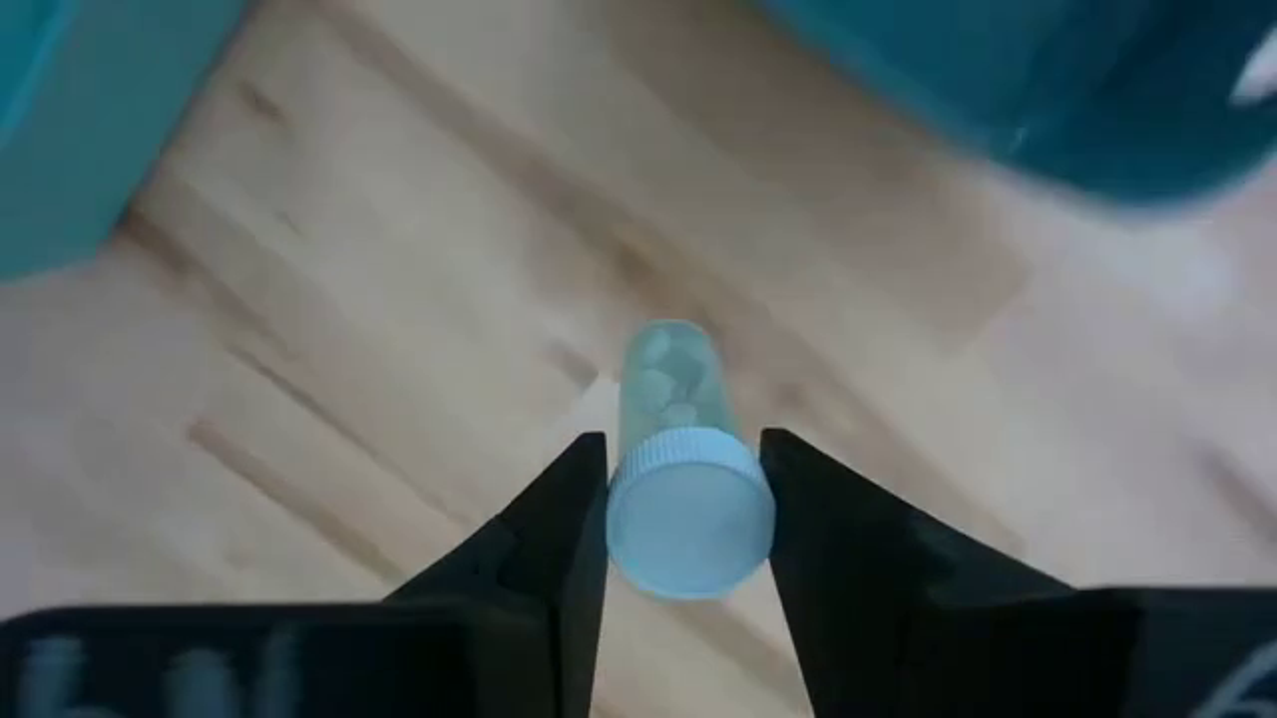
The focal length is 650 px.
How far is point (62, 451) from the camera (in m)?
0.265
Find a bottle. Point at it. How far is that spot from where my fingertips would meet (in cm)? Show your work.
Where the fingertips would meet: pixel (697, 464), depth ≈ 10.9 cm
Bottle: pixel (689, 501), depth ≈ 9.3 cm
Forward = object depth − fingertip depth = 9.3 − 10.9 = -1.6 cm
Right of the fingertips ≈ -0.3 cm
Down from the fingertips ≈ 0.3 cm
Distance = √(forward² + right² + down²) = √((-1.6)² + (-0.3)² + 0.3²) = 1.7 cm
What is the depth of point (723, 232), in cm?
23.0
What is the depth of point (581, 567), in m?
0.072
